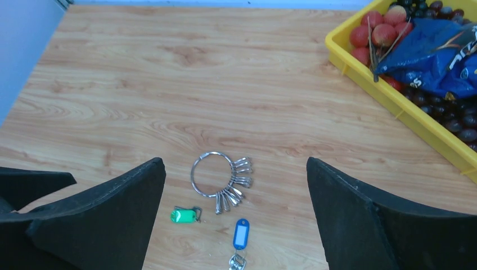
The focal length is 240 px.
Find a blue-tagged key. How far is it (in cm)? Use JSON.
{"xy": [242, 227], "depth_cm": 40.4}
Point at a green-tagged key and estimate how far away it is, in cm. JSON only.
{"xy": [183, 215], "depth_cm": 42.4}
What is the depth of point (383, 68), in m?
0.371
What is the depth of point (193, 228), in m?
0.421
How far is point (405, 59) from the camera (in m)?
0.359
